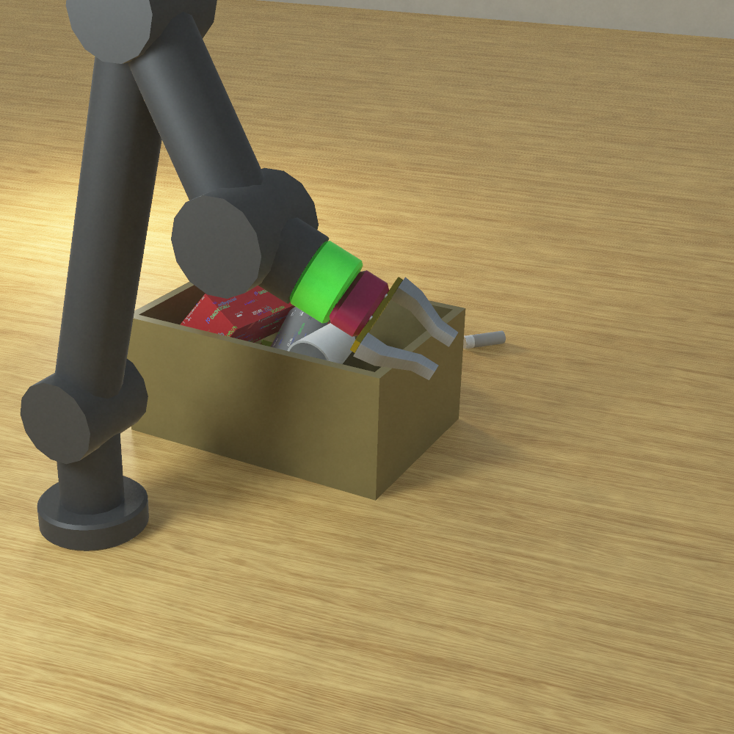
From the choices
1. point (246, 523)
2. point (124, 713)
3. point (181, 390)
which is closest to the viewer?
point (124, 713)

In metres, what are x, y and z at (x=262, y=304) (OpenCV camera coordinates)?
(-0.143, -0.086, 1.686)

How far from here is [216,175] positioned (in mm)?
1147

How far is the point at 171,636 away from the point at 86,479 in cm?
23.1

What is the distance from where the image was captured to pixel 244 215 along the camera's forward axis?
111.2 centimetres

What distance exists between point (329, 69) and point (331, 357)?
253.1 centimetres

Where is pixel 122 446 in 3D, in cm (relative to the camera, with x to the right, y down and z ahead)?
(-32.9, 10.7, 166.7)

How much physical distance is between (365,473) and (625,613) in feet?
1.219

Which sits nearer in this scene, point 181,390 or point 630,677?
point 630,677

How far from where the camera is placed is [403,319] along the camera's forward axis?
1732 mm

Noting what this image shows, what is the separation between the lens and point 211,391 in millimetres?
1617

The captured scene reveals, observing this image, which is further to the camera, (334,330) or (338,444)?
(334,330)

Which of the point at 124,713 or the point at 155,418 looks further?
the point at 155,418

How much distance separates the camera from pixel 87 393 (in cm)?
137.0

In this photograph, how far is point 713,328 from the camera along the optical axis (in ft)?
6.860

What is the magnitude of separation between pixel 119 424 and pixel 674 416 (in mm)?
818

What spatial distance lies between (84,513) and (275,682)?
0.349m

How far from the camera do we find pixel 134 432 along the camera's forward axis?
170.3 centimetres

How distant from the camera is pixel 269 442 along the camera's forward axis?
1.602 metres

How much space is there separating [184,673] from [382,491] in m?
0.413

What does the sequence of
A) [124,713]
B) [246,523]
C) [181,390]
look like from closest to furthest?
[124,713]
[246,523]
[181,390]

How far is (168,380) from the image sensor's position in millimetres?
1645

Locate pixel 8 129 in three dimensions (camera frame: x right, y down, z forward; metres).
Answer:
(-0.922, -0.611, 3.179)
